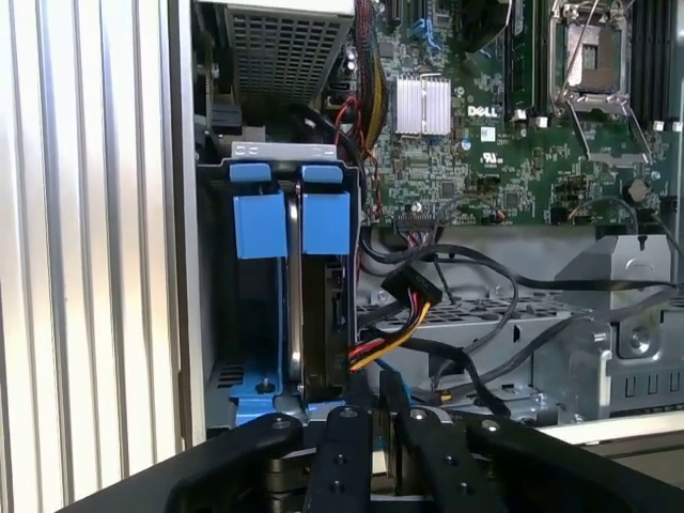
depth offset the spot at pixel column 652, row 110 relative to the spot at pixel column 232, row 30: 19 centimetres
d(the disk at column 322, row 310, the spot at pixel column 307, row 22): 12 centimetres
depth of the disk at column 322, row 310: 19 centimetres
farther item, the spot at pixel column 307, row 22 vs the spot at pixel column 122, row 26: the spot at pixel column 122, row 26
the spot at pixel column 661, row 227 depth from viewpoint: 39 centimetres
est. distance the spot at pixel column 232, row 30 to the spot at pixel column 599, row 222: 34 centimetres
